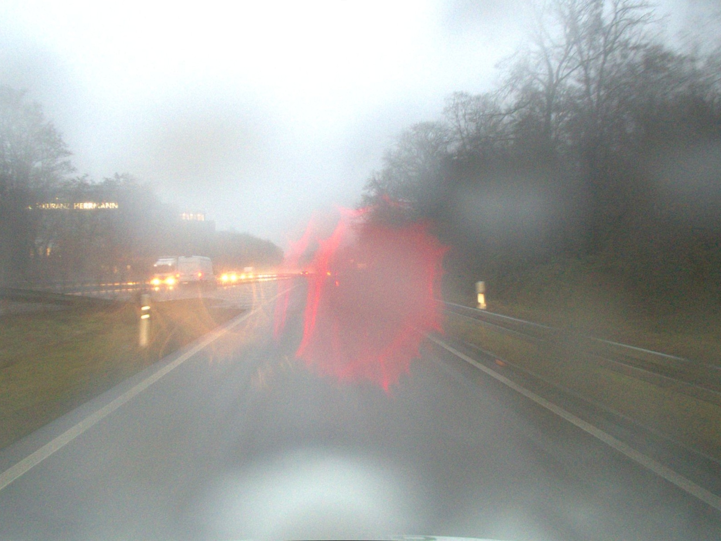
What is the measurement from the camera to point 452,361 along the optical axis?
1511 centimetres

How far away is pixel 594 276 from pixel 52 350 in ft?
63.0

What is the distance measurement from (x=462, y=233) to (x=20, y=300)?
36.5 feet

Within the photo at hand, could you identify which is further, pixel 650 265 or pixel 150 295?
pixel 650 265

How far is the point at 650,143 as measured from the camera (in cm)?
2225

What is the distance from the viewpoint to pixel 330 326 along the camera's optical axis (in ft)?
88.7

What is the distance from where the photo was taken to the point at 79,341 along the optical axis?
15.7m

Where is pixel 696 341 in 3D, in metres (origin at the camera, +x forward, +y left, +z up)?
(15.72, -7.17, -1.43)

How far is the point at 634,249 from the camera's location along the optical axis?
81.3 ft

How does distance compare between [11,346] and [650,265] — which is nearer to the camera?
[11,346]

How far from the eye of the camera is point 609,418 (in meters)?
8.00

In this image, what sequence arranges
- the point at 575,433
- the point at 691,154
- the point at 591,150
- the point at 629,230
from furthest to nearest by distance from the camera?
the point at 591,150, the point at 629,230, the point at 691,154, the point at 575,433

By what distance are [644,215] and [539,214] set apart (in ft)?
50.3

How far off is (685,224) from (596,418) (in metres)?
12.8

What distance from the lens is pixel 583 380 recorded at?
9.68m

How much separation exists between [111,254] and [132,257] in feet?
1.30

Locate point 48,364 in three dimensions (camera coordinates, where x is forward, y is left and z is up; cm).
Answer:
(1173, 508, -146)

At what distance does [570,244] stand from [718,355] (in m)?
22.6

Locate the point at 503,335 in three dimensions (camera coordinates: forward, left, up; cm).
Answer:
(1503, -293, -127)

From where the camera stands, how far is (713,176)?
1947 centimetres

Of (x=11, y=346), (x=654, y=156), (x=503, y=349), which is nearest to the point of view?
(x=503, y=349)

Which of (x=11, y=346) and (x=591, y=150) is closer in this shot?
(x=11, y=346)

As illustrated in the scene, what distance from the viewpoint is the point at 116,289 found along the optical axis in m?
13.9
